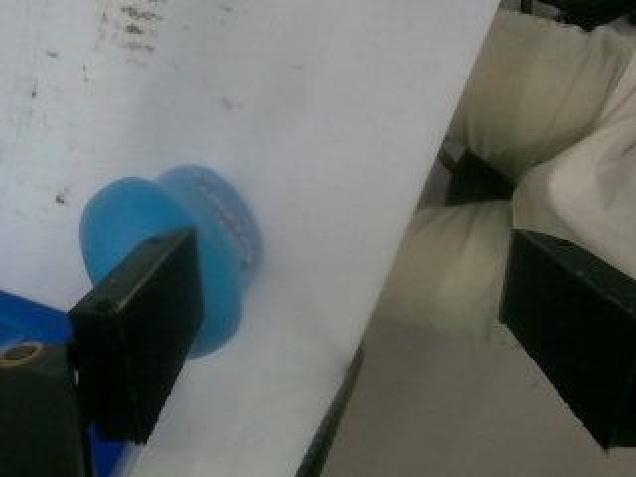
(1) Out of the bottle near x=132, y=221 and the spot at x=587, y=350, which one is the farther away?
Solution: The bottle near x=132, y=221.
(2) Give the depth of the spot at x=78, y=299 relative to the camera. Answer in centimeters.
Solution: Roughly 33.4 centimeters.
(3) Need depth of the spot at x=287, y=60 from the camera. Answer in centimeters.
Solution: Roughly 31.4 centimeters.
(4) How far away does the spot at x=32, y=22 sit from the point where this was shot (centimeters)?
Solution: Roughly 29.5 centimeters.
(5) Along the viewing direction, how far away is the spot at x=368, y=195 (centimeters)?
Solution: Roughly 33.7 centimeters.
